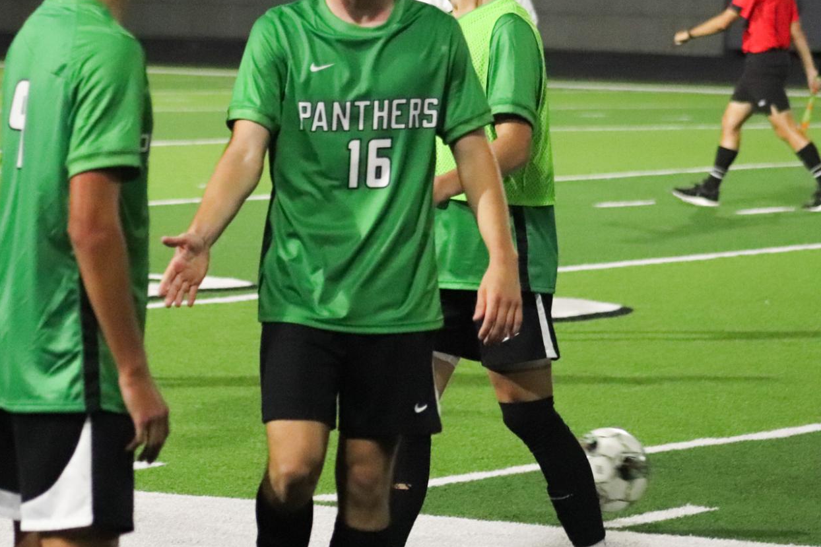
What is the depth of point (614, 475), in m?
13.258
